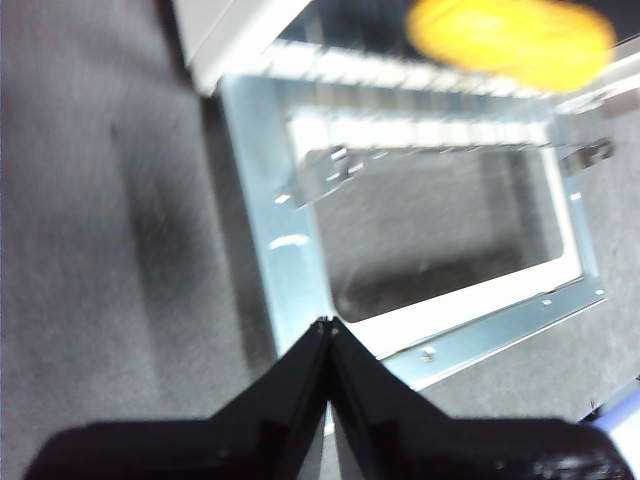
**Question:** I want to know how far the spot at pixel (276, 426) is from the spot at pixel (12, 92). [cm]
**Answer:** 19.6

**Question:** I want to know how far the spot at pixel (519, 276) is from the spot at pixel (162, 277). [cm]
**Answer:** 22.8

**Question:** I want to know how far the spot at pixel (132, 81) is from the spot at pixel (175, 351). [cm]
**Answer:** 13.0

**Question:** Could you estimate how far the spot at pixel (162, 277) is from the camera in cm?
**Answer:** 21.2

**Question:** Camera-to-spot at pixel (132, 81) range in cm?
**Answer:** 21.9

**Question:** In terms of distance from the camera, does the spot at pixel (374, 112) exceed the spot at pixel (12, 92)?
**Answer:** yes

**Question:** which is nearer, the spot at pixel (519, 276) or the spot at pixel (175, 351)
**Answer:** spot at pixel (175, 351)

